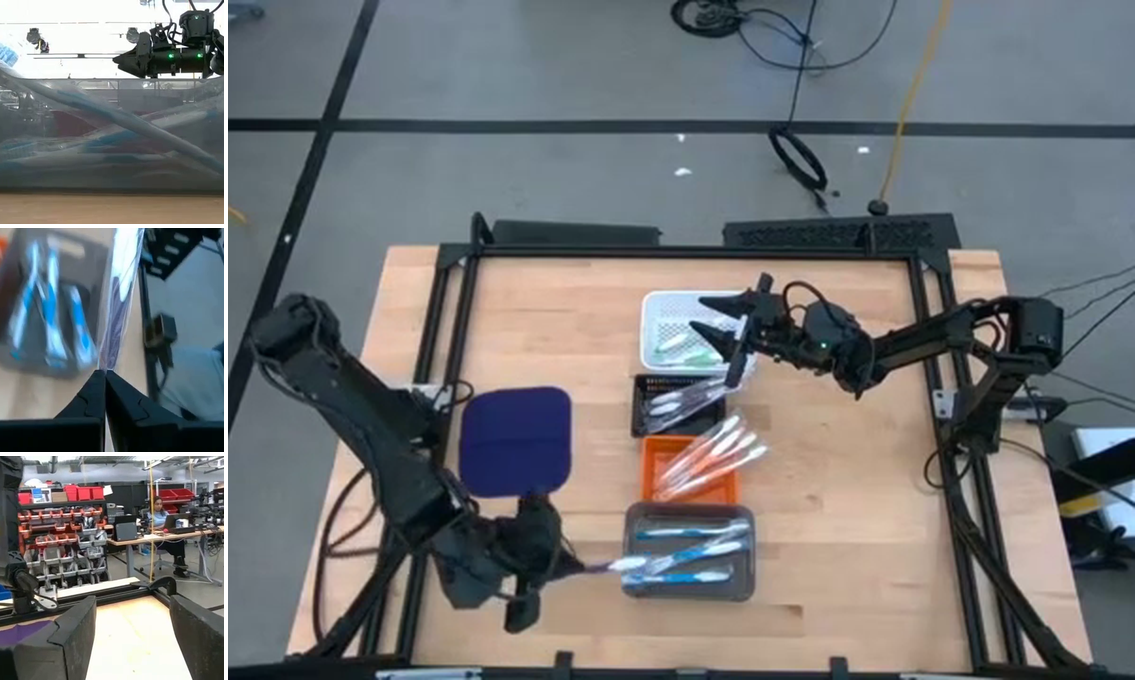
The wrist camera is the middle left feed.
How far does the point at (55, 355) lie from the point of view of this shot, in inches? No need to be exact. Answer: 10
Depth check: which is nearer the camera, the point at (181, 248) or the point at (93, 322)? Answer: point at (93, 322)
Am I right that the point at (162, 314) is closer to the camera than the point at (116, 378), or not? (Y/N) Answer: N.
